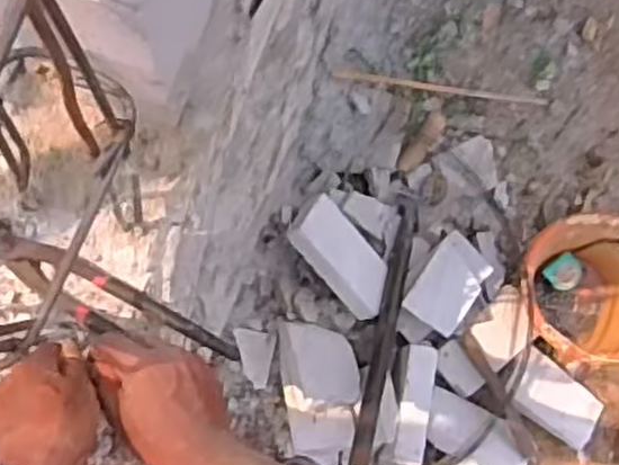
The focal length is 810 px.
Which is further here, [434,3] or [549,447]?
[434,3]

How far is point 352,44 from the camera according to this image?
4.903ft

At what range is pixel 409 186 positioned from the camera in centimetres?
147.4

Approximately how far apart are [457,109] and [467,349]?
459 mm

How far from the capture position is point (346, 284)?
4.327ft

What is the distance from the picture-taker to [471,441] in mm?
1316

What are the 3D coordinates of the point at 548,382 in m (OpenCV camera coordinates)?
(0.425, 0.265, 1.382)

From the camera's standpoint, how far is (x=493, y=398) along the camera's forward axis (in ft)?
4.47

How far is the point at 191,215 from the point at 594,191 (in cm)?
106.4

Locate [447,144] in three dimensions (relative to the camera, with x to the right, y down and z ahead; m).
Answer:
(0.258, -0.161, 1.512)

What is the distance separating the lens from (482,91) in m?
1.55

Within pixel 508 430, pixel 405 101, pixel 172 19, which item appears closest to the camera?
pixel 172 19

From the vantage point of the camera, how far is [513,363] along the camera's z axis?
1.35 m

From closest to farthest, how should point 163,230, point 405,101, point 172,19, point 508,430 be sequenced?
point 172,19
point 163,230
point 508,430
point 405,101

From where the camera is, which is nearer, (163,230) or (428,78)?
(163,230)

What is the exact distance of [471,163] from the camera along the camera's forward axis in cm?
147.7

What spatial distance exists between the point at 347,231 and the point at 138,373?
0.81 metres

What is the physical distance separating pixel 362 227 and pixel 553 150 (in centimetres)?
42.9

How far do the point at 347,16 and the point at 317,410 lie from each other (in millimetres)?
701

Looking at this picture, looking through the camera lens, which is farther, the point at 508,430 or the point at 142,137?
the point at 508,430

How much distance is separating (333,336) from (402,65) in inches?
20.76

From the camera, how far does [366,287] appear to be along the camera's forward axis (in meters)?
1.34

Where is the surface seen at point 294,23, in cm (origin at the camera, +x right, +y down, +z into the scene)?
(-1.4, -24.9, 102.8)
